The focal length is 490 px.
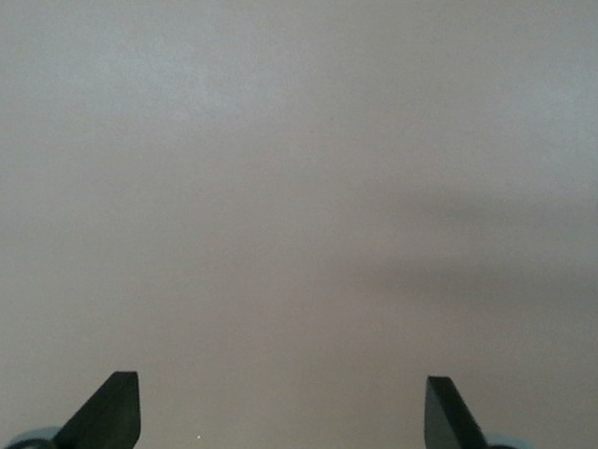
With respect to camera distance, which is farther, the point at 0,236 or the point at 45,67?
the point at 0,236

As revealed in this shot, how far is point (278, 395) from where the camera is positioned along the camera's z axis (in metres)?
0.680

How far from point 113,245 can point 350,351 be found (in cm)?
34.9

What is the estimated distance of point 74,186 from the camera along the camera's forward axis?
0.642 m

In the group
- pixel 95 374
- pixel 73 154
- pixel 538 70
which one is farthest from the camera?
pixel 95 374

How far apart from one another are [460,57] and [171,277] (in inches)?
18.38

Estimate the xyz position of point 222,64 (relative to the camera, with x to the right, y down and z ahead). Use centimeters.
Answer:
(-9.5, -19.9, 60.4)

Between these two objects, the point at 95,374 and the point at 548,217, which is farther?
the point at 95,374

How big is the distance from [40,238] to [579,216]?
0.710 meters

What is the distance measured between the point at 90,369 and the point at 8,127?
344 millimetres

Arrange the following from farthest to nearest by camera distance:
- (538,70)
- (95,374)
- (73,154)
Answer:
1. (95,374)
2. (73,154)
3. (538,70)

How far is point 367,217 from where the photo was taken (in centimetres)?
62.8

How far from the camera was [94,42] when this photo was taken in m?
0.607

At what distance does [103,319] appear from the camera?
0.674m

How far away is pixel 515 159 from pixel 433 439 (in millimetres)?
540

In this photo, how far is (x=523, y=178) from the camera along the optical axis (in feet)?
1.993

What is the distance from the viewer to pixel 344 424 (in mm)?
682

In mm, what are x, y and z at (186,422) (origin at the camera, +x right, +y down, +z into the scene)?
(-160, 281, 695)

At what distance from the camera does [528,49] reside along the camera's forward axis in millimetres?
580

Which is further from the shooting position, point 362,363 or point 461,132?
point 362,363

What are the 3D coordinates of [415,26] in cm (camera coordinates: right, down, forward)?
(14.2, -24.0, 58.3)

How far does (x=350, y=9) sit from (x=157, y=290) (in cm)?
43.9

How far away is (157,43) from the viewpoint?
0.603 meters
